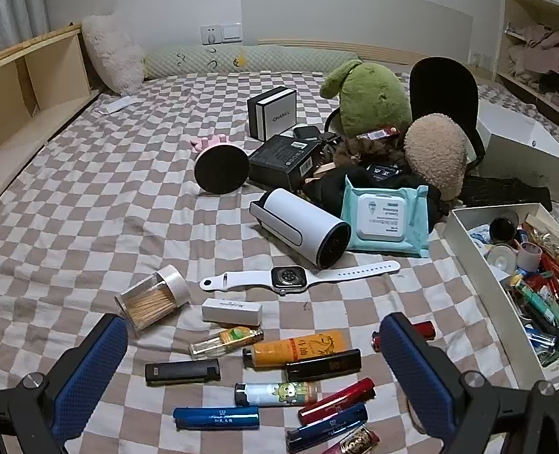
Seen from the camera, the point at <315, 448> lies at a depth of 21.9 centimetres.
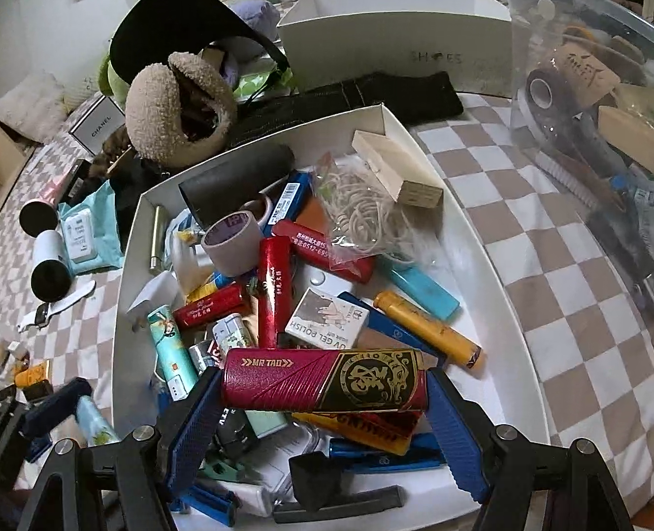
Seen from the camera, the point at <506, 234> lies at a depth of 21.6 centimetres.
